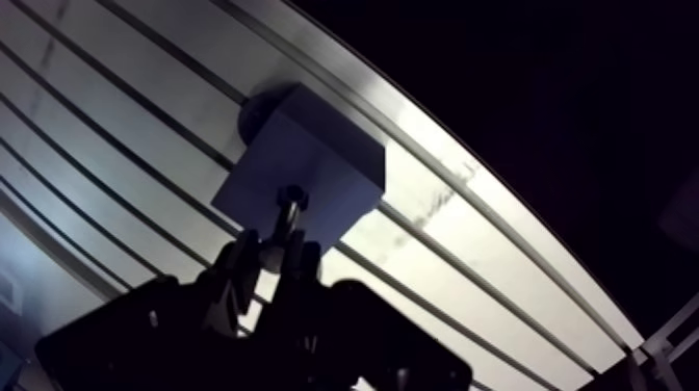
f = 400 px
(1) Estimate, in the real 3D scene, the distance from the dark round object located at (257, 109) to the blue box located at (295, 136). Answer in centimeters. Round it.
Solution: I get 7cm.
